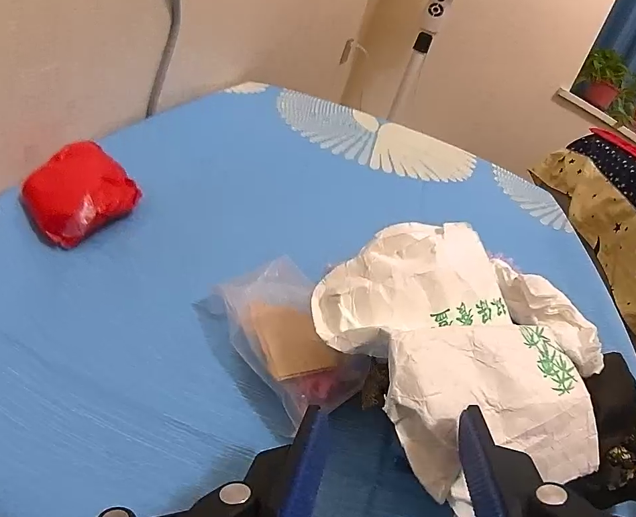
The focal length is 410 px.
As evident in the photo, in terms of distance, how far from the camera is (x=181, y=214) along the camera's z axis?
0.26 metres

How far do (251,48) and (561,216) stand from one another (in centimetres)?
47.6

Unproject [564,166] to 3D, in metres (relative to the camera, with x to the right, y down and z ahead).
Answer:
(0.643, -0.269, 0.950)

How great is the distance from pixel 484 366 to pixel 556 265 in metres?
0.27

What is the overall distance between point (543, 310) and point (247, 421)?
0.15 m

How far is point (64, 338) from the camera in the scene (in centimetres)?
16.3

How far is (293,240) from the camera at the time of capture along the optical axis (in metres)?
0.27

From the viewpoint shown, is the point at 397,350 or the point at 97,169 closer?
the point at 397,350

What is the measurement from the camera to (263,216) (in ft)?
0.93

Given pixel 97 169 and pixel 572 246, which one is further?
pixel 572 246

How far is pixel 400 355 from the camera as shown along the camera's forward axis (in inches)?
4.92

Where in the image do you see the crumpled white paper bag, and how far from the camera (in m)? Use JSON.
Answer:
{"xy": [481, 358], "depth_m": 0.136}

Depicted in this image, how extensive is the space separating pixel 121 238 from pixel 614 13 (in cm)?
243.5

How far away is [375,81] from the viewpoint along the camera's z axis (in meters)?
1.45

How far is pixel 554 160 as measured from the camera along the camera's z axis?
102.3 centimetres

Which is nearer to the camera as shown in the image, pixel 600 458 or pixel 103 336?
pixel 600 458

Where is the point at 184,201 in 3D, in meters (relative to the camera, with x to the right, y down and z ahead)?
(-0.093, -0.040, 0.274)

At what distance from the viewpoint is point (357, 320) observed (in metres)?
0.15
